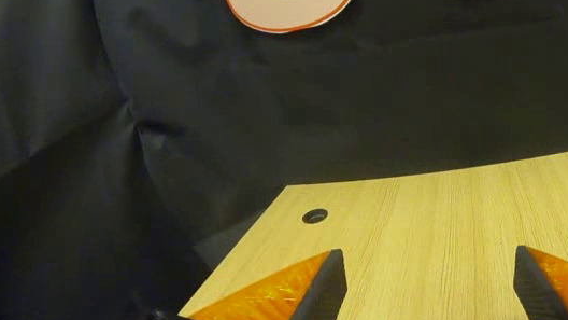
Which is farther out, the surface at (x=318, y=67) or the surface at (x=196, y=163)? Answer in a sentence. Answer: That's the surface at (x=196, y=163).
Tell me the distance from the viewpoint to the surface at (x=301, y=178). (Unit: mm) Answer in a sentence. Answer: The camera is 435 mm from the surface at (x=301, y=178).
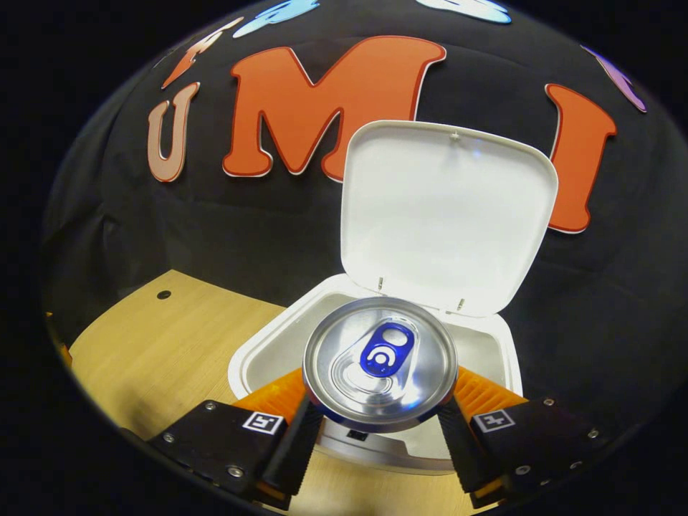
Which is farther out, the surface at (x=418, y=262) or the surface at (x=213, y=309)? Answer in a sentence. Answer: That's the surface at (x=213, y=309).
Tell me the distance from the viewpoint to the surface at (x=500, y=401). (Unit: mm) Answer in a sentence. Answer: The camera is 67 mm from the surface at (x=500, y=401).
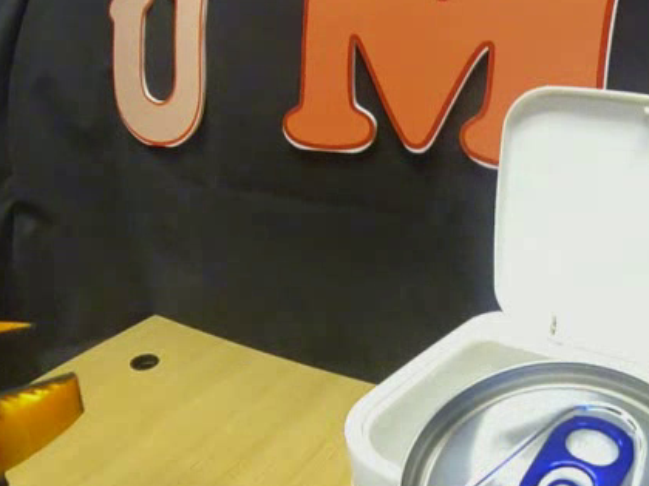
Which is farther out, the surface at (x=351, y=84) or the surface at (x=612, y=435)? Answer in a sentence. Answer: That's the surface at (x=351, y=84).
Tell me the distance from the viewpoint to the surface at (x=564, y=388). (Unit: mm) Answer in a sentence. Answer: The camera is 92 mm from the surface at (x=564, y=388).
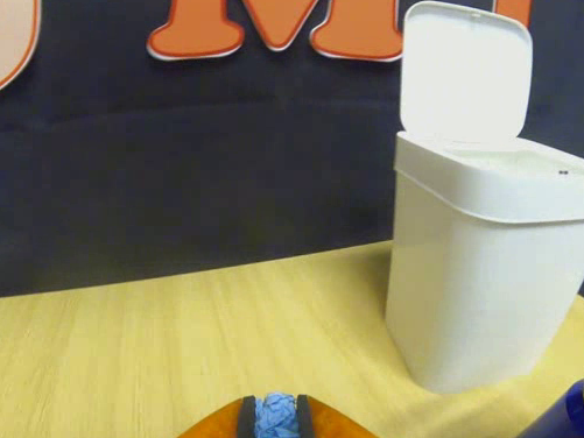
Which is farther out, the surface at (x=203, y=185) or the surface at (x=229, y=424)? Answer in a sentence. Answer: That's the surface at (x=203, y=185).
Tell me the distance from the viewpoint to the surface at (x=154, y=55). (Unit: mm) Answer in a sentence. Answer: The camera is 228 mm from the surface at (x=154, y=55).
